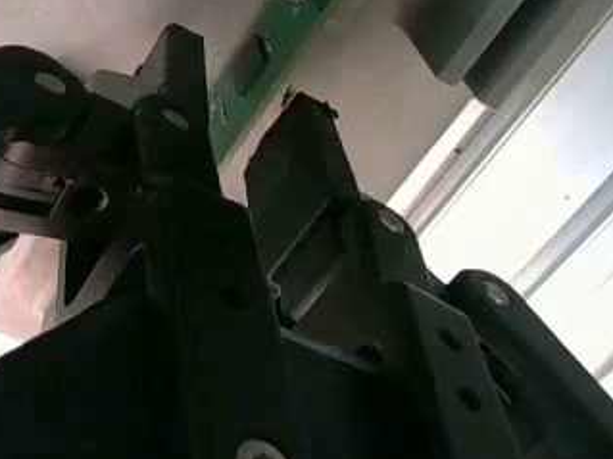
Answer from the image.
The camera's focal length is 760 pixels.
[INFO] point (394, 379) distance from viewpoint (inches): 3.8
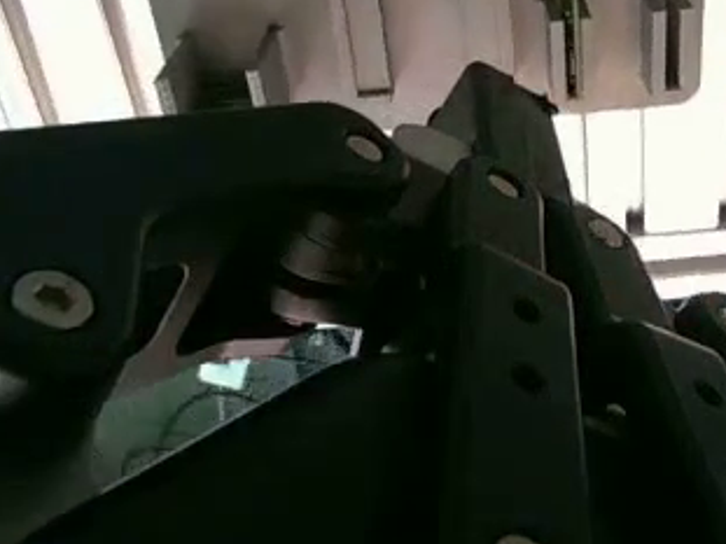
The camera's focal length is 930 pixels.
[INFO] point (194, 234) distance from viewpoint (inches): 3.9
